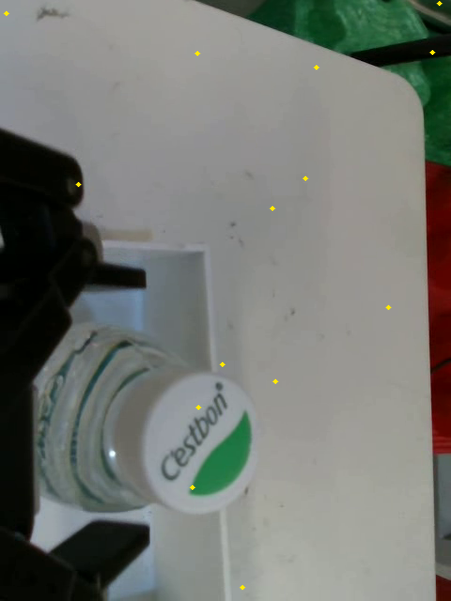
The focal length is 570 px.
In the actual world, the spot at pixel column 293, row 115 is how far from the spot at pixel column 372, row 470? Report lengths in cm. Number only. 25.7
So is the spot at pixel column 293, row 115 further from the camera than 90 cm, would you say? No
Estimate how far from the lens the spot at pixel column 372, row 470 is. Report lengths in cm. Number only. 40.7
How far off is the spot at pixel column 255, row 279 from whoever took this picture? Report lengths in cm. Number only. 37.2
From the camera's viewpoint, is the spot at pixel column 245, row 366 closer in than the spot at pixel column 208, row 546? No
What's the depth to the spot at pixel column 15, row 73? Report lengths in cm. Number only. 30.5
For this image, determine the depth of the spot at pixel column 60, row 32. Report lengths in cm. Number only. 32.0
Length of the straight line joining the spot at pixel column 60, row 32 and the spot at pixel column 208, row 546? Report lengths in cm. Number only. 28.1
